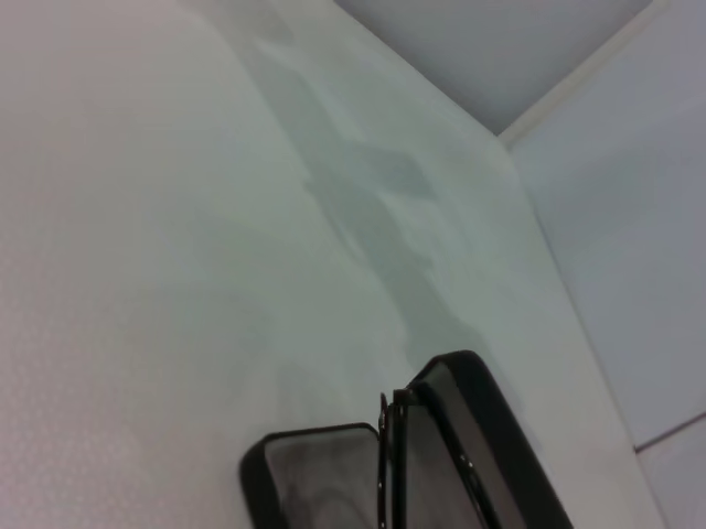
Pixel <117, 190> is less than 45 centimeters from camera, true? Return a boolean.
true
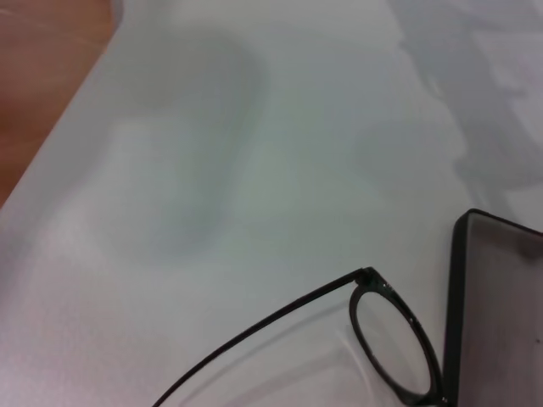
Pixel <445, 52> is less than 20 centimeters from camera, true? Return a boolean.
false
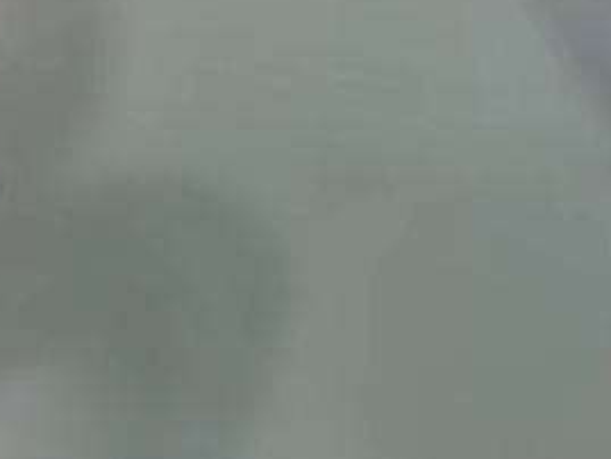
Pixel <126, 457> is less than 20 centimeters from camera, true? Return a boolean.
false
